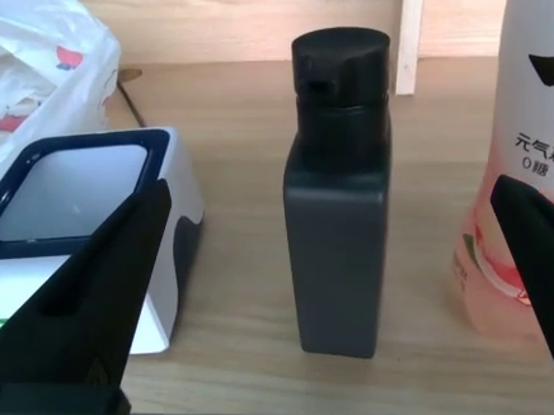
**Question:** Is it the case that the small black bottle at 338,208 lies farther from the camera than the white barcode scanner at 70,234? Yes or no?
**Answer:** No

**Question:** Which has the lower depth value, the spot at 385,405 or the spot at 196,235?
**Answer:** spot at 385,405

**Question:** How much extra depth does the spot at 254,86 have over the spot at 117,177? Report lengths in cm.
**Answer:** 24.1

**Question:** Along the viewing direction, how far away is the spot at 40,264? Report lengths in cm.
**Answer:** 18.3

**Question:** Give the depth of the spot at 206,278 relative to the camera. Report lengths in cm.
**Answer:** 25.1

**Question:** Along the viewing direction, how far away is the spot at 338,65? Report lengths in cm.
**Answer:** 10.9

